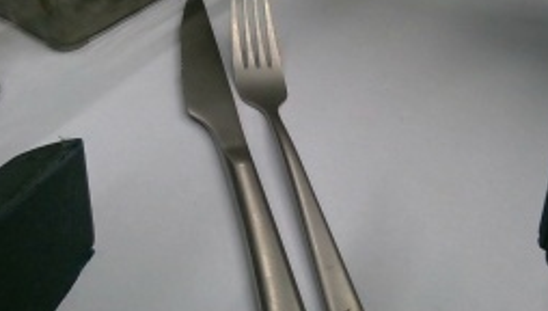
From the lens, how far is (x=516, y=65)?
26.3 centimetres

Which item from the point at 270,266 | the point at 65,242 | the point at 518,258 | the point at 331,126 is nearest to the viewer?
the point at 65,242

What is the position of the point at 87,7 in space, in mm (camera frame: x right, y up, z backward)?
(-85, 67, -209)

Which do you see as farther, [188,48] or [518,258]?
[188,48]

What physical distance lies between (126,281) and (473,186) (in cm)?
14.1

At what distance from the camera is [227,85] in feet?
0.689

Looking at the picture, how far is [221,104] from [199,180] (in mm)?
39

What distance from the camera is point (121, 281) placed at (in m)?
0.149

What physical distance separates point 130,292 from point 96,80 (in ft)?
0.334

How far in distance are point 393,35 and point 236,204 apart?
150 mm

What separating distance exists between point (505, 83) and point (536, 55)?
45 millimetres

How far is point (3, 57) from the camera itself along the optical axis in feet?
0.677

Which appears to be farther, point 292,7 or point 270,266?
point 292,7

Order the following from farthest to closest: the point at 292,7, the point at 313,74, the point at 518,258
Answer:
the point at 292,7, the point at 313,74, the point at 518,258

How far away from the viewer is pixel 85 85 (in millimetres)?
203

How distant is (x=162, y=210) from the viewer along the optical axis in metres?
0.168

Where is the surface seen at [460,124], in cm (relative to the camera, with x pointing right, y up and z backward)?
(8.9, 1.5, -22.2)

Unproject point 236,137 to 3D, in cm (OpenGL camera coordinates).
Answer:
(-1.5, 0.8, -19.0)

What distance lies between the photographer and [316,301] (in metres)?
0.155

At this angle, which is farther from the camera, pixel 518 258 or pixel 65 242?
pixel 518 258

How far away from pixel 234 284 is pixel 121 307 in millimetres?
35

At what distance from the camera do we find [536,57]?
0.272 meters

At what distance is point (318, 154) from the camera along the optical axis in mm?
196
